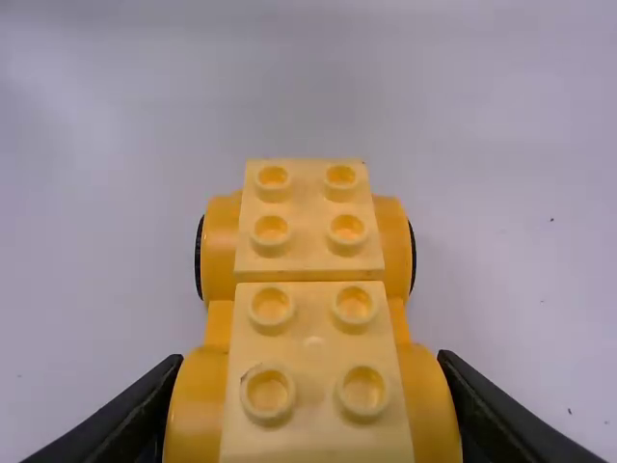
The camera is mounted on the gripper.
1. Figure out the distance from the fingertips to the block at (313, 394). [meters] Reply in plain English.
That's about 0.030 m.
